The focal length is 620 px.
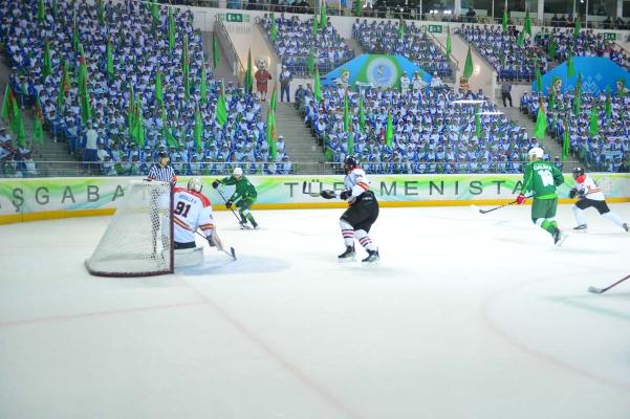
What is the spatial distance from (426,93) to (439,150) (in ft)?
15.7

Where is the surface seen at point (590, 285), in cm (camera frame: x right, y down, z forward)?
(286, 79, 646)

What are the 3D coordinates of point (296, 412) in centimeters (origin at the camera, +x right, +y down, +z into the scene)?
(-10, 102, 314)

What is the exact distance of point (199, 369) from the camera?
12.4 ft

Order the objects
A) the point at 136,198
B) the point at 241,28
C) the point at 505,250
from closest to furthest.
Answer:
the point at 136,198 → the point at 505,250 → the point at 241,28

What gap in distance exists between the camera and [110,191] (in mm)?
14758

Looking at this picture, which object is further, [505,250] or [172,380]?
[505,250]

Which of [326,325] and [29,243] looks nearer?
[326,325]

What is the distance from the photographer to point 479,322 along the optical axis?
16.2 ft

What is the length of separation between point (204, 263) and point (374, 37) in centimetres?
2094

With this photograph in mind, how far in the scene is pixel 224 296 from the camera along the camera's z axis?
5.88 m

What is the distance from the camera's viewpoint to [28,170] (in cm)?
1335

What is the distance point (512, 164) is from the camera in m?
19.7

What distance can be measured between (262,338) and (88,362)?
3.88ft

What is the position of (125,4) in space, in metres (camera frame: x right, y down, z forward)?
(-6.79, -7.33, 22.23)

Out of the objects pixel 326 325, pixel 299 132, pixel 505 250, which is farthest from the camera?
pixel 299 132

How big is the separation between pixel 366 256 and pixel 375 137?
11.3 meters

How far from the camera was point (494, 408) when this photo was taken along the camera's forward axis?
3213 millimetres

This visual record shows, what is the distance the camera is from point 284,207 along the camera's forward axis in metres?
17.2

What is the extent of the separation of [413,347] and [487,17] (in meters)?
30.0

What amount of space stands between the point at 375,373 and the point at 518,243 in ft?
22.5

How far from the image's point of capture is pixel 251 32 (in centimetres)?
2575
